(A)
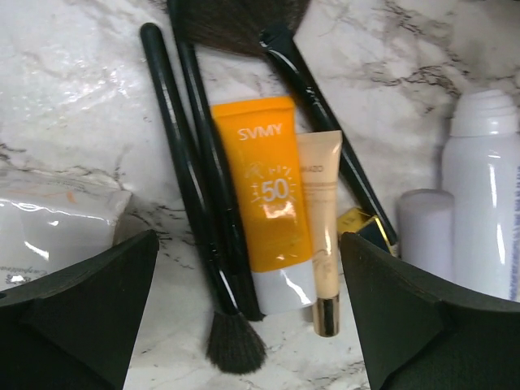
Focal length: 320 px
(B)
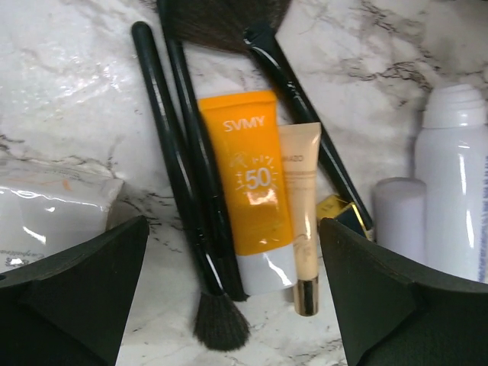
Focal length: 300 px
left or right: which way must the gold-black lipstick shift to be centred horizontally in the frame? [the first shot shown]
left
